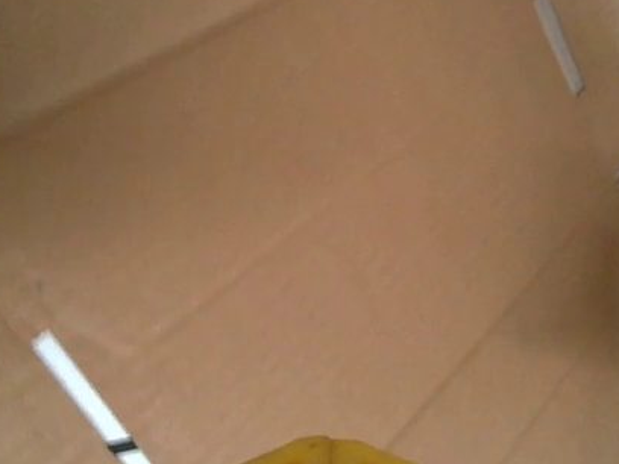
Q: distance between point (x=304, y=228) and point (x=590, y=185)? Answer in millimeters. 181 mm.
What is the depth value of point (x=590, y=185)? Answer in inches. 12.3 in.
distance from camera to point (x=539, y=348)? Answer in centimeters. 28.1 cm.
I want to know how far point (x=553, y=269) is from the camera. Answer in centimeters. 29.0 cm.
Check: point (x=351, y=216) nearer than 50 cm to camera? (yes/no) Yes.
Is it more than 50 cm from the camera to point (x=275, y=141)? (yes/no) No.
